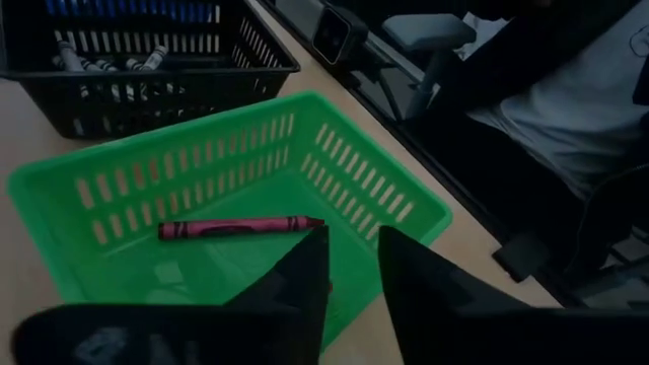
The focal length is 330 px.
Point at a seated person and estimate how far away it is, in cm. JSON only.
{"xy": [568, 91], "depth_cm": 52.7}
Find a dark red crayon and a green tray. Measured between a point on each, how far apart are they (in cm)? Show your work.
Dark red crayon: pixel (238, 227), depth ~ 18.4 cm
Green tray: pixel (203, 173), depth ~ 17.5 cm
Difference in the image plane ~ 3.4 cm
Depth difference = 18.4 - 17.5 = 0.9 cm
Total distance = sqrt(difference in the image plane**2 + depth difference**2) = sqrt(3.4**2 + 0.9**2) = 3.5 cm
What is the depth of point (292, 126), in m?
0.20
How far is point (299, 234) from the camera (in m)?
0.20
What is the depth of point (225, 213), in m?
0.19
